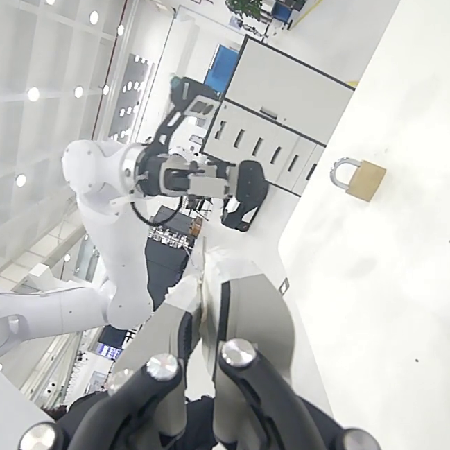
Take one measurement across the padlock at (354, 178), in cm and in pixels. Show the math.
Actual size ≈ 4.2 cm
Edge pixels: (348, 193), (362, 161)
Size in pixels = √((362 − 348)² + (193 − 161)²) = 35 px
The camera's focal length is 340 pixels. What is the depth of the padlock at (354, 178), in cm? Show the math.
Distance from the camera = focal length × actual size / size in pixels = 340 × 4.2 / 35 = 40.8 cm
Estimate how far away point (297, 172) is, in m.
1.998
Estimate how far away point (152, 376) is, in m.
0.081
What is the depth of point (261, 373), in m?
0.081
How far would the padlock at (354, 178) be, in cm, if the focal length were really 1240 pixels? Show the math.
Distance from the camera = focal length × actual size / size in pixels = 1240 × 4.2 / 35 = 148.8 cm
